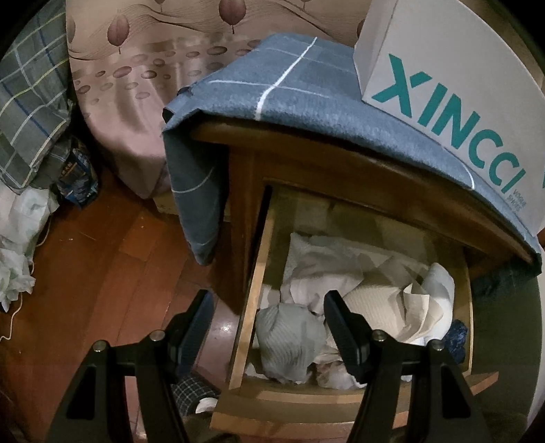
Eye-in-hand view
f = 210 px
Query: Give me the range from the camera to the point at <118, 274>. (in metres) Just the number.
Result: 0.477
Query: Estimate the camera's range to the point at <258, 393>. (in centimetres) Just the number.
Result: 14.3
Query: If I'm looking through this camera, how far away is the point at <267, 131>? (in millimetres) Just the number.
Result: 108
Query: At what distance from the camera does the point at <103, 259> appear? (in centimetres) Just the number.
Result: 49.0
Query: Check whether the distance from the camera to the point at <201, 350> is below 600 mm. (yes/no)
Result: Yes.
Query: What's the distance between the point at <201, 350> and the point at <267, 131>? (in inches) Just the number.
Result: 19.8
